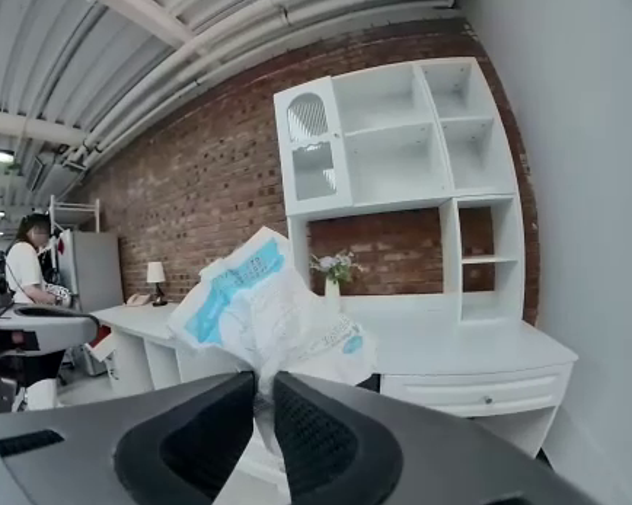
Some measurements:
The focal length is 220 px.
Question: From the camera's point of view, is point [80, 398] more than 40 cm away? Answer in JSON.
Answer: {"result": true}

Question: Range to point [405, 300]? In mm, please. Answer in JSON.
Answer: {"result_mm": 1136}

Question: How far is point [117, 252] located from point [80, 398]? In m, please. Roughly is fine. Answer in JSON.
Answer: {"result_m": 1.55}

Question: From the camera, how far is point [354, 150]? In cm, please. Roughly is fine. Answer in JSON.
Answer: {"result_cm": 113}

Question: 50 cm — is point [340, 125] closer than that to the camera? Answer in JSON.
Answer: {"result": false}

